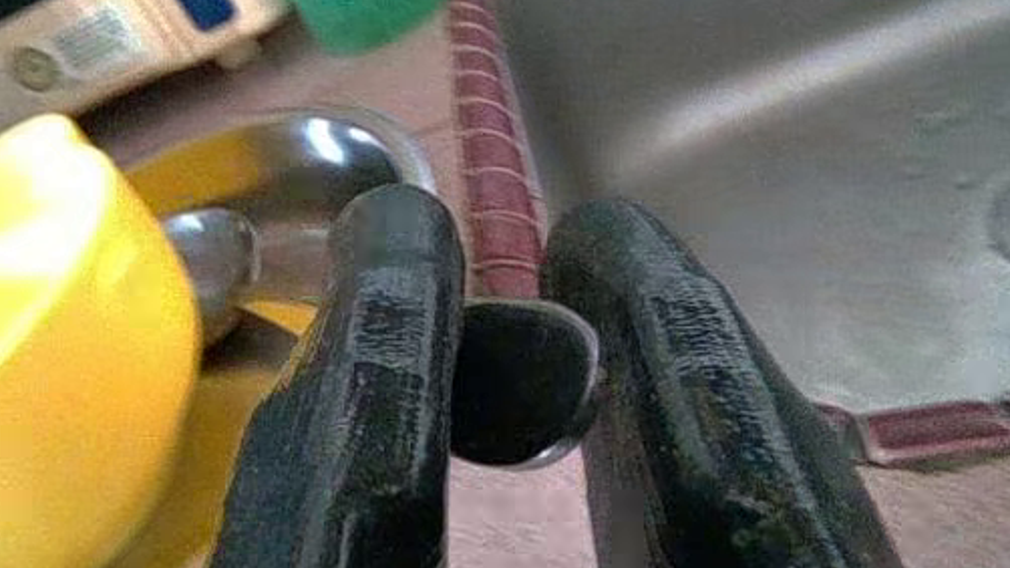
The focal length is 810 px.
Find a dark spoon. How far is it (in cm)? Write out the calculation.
Pixel: (524, 383)
Edge pixels: (523, 469), (530, 300)
Span in the image = sqrt((530 - 523)^2 + (469 - 300)^2) = 169 px
Real span ≈ 1.8 cm
Depth = focal length * real span / span in the image = 810 * 1.8 / 169 = 8.6 cm
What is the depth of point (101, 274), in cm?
13.7
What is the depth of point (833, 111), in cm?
40.0
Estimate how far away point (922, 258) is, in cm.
32.3
